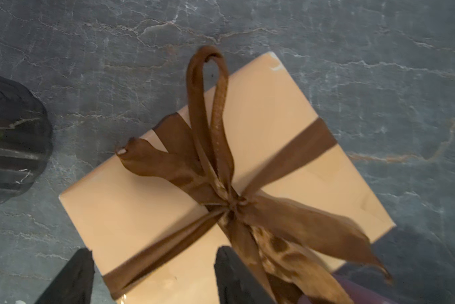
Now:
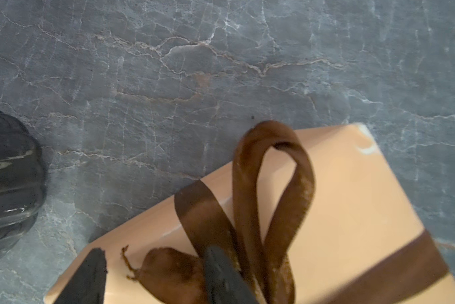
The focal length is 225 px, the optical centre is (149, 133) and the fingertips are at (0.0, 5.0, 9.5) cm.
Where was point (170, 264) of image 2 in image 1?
[147, 154]
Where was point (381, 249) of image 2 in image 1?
[291, 133]
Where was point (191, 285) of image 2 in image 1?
[162, 166]
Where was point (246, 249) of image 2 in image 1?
[197, 137]
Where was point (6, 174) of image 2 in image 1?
[20, 130]
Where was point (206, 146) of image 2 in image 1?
[178, 101]
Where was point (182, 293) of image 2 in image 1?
[156, 173]
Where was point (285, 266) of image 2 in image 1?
[224, 146]
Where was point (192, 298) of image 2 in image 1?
[164, 170]
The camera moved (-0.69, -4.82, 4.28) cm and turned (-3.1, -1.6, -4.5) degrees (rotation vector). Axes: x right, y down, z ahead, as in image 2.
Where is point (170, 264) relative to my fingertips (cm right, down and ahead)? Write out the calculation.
Same point in image 1: (147, 154)
Lens distortion: small
Without the rotation = (147, 154) rotated by (3.1, 1.6, 4.5) degrees = (152, 142)
Parallax in y = 142 - 264 = -122 px
Pixels from centre = 142 - 133 = 9 px
Depth = (focal length * move down - pixels from centre * move ahead) / parallax = (225 * (-4.82) - 9 * 4.28) / (-122) = (-1084.5 - 38.52) / (-122) = -1123.02 / (-122) = 9.2 cm
Right of the camera ~ 0.8 cm
Down from the camera ~ 5.0 cm
From the fingertips = (right, down, depth) - fingertips = (0.8, 5.0, 9.2) - (0.0, 5.0, 9.5) = (0.8, 0.0, -0.3) cm
Between the fingers? yes
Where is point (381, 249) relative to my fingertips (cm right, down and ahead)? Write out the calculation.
Same point in image 1: (291, 133)
Lens distortion: small
Without the rotation = (291, 133) rotated by (3.1, 1.6, 4.5) degrees = (300, 132)
Parallax in y = 132 - 249 = -117 px
Pixels from centre = 132 - 133 = -1 px
Depth = (focal length * move down - pixels from centre * move ahead) / parallax = (225 * (-4.82) - (-1) * 4.28) / (-117) = (-1084.5 - (-4.28)) / (-117) = -1080.22 / (-117) = 9.2 cm
Right of the camera ~ 9.6 cm
Down from the camera ~ 4.5 cm
From the fingertips = (right, down, depth) - fingertips = (9.6, 4.5, 9.2) - (0.0, 5.0, 9.5) = (9.6, -0.5, -0.3) cm
Between the fingers? no
